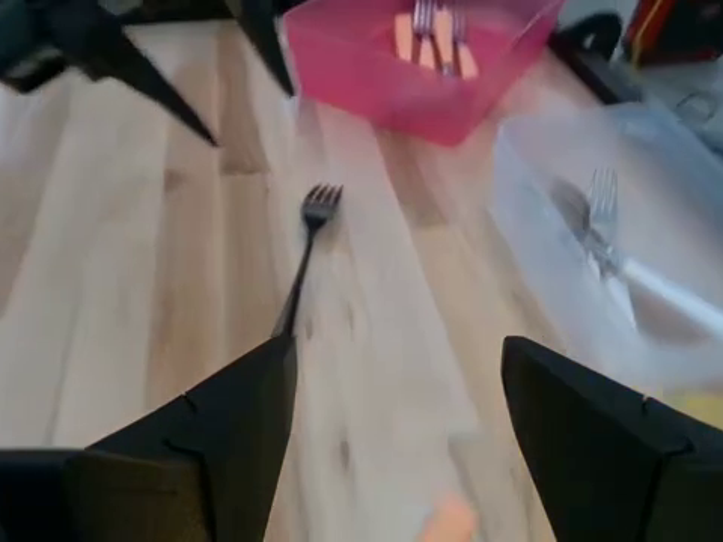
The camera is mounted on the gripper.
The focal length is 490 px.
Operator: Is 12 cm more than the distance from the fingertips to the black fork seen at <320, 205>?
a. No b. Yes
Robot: a. No
